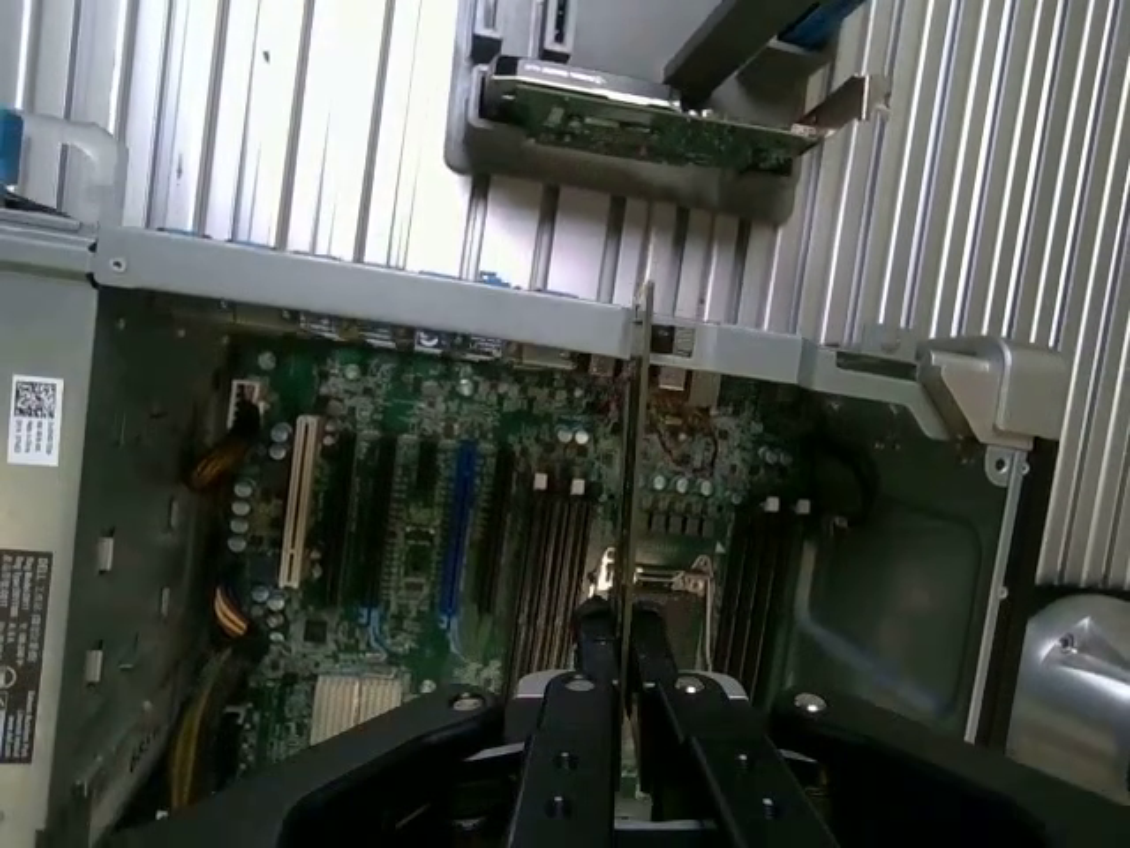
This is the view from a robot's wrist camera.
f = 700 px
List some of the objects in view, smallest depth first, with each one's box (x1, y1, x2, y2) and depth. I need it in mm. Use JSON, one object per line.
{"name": "silver metal part", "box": [793, 693, 828, 716], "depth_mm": 104}
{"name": "silver metal part", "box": [0, 210, 94, 279], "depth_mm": 194}
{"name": "silver metal part", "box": [0, 270, 97, 846], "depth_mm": 198}
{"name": "silver metal part", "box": [92, 228, 968, 440], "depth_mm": 200}
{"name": "silver metal part", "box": [920, 337, 1070, 450], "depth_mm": 267}
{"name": "silver metal part", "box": [983, 447, 1024, 488], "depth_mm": 271}
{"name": "silver metal part", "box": [964, 450, 1026, 742], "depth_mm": 271}
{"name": "silver metal part", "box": [798, 74, 892, 134], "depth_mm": 289}
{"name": "silver metal part", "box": [657, 366, 687, 392], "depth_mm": 365}
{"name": "silver metal part", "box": [687, 371, 722, 408], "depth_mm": 368}
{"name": "green motherboard", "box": [221, 334, 803, 770], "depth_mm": 369}
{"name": "silver metal part", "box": [1006, 594, 1130, 804], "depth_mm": 454}

